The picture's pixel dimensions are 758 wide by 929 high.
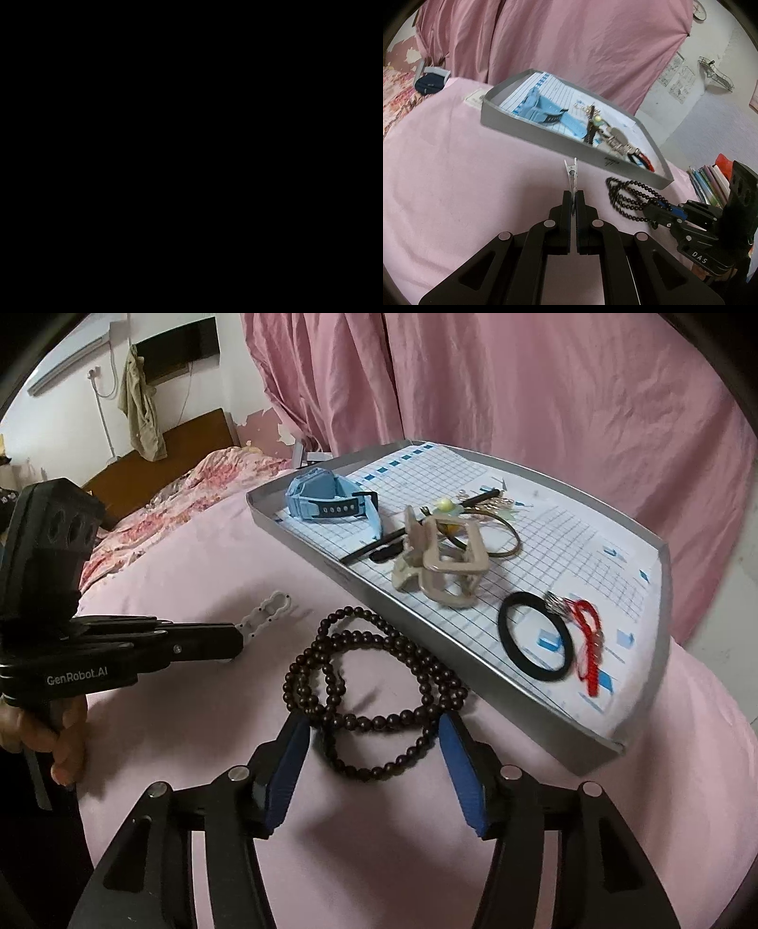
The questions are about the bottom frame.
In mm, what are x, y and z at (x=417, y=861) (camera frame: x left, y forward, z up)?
(-16, 88, -84)

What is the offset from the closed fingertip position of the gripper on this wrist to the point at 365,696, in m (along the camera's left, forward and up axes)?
(0.005, 0.009, 0.011)

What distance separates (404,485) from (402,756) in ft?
0.894

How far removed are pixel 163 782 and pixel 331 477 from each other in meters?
0.268

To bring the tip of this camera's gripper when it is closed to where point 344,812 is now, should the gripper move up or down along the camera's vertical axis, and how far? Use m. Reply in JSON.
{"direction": "down", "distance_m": 0.033}

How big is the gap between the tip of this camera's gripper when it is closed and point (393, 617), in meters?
0.052

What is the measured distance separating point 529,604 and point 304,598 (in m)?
0.143

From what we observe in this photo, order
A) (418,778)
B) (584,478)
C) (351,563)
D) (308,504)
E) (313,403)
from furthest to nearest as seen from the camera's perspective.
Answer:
(313,403) > (584,478) > (308,504) > (351,563) > (418,778)

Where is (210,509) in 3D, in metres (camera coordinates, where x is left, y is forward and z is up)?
(0.222, 0.320, 0.180)

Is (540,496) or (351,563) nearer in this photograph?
(351,563)

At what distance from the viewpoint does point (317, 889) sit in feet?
0.271

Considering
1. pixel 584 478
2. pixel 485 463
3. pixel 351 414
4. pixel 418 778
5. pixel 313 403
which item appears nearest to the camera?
pixel 418 778

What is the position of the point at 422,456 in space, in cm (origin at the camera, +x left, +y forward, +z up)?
(-5.8, 29.6, 22.4)

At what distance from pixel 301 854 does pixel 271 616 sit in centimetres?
12.9

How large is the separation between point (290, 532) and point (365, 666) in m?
0.114

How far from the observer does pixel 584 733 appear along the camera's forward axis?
0.079 m

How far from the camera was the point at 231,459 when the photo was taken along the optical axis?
4.728 feet

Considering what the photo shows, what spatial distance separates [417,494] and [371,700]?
0.228 metres

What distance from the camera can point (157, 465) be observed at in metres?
1.443

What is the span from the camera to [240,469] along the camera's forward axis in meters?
1.347

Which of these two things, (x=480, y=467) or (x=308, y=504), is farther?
(x=480, y=467)

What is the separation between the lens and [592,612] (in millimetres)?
148

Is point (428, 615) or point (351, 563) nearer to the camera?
point (428, 615)

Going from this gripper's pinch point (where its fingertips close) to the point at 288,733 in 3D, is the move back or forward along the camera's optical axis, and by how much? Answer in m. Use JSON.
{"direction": "back", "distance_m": 0.032}

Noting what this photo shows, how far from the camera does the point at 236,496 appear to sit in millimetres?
333

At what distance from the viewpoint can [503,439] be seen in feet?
1.811

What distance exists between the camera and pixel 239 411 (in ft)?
5.013
